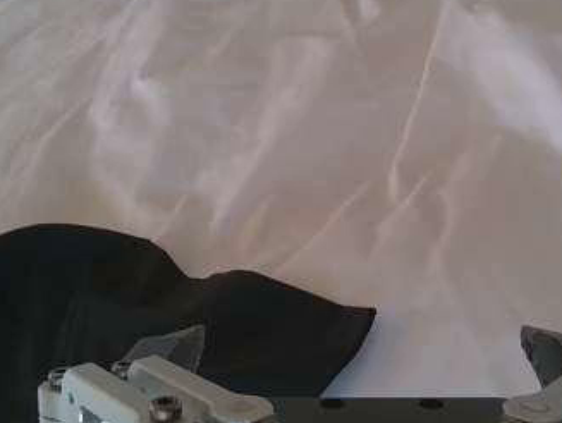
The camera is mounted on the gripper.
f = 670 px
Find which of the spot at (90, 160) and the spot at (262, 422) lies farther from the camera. spot at (90, 160)
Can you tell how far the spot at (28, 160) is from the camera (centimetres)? 60.5
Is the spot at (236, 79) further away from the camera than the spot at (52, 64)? Nope.
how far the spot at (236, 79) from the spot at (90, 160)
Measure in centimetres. 13.8
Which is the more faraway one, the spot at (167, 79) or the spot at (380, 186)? spot at (167, 79)
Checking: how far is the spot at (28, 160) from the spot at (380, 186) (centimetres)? 35.3
